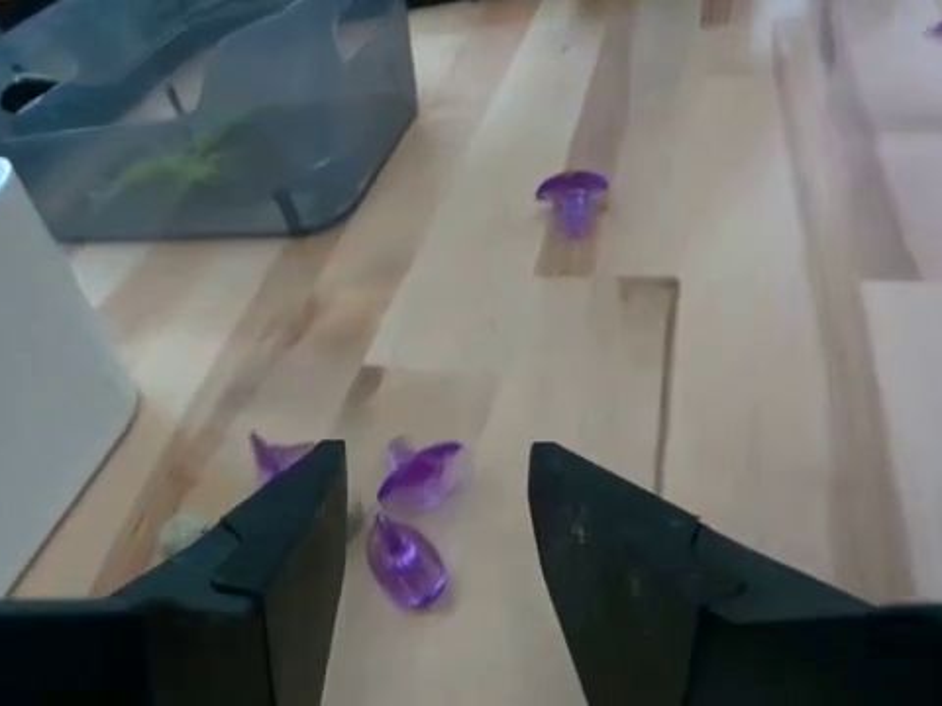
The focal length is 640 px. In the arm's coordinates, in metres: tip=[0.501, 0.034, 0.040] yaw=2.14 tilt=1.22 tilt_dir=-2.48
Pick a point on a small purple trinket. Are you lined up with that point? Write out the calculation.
Small purple trinket: at (405, 559)
Going straight down, the gripper lands at: (476, 591)
Gap right in the picture ≈ -0.015 m
Gap up in the picture ≈ 0.008 m
Picture right, in the arm's axes = (cos(yaw), sin(yaw)) = (cos(2.14), sin(2.14)) = (-0.539, 0.842)
Picture up, in the arm's axes = (-sin(yaw), cos(yaw)) = (-0.842, -0.539)
Move = gap right * picture right + gap up * picture up = -0.015 * (-0.539, 0.842) + 0.008 * (-0.842, -0.539) = (0.001, -0.017) m
Goal = tip + move = (0.501, 0.034) + (0.001, -0.017) = (0.502, 0.017) m
Length of the move = sqrt(0.001^2 + (-0.017)^2) = 0.017 m
Lined up (within 0.02 m)? 0.017 < 0.02, so yes
